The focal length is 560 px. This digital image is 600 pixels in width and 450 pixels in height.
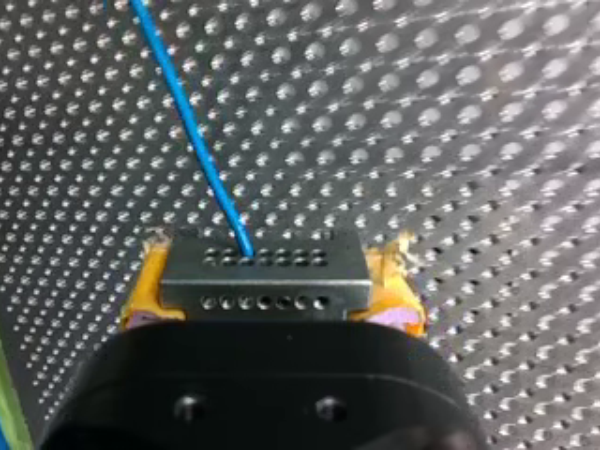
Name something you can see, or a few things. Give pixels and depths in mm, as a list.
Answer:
- rigid grey connector (265, 269): 121 mm

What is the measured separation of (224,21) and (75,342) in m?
0.306

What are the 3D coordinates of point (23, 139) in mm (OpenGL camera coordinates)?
(-207, 64, -410)

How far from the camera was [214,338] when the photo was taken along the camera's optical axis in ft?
0.285

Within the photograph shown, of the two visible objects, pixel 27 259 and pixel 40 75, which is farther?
pixel 27 259

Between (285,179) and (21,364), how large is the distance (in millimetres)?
346

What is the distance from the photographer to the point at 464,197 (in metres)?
0.315

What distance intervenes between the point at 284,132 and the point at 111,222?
0.159 m

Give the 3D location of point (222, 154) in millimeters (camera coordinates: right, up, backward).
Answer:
(-50, 45, -356)

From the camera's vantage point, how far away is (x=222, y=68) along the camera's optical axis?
334 mm

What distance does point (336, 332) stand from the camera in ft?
0.292

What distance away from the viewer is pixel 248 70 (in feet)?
1.079

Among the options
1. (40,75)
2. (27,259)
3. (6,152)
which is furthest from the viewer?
(27,259)

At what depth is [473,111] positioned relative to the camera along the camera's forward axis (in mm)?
296

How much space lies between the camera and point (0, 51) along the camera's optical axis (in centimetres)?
38.4

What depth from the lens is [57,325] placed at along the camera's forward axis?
0.478 meters

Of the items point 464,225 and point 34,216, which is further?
point 34,216

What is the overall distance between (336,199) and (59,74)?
0.685ft
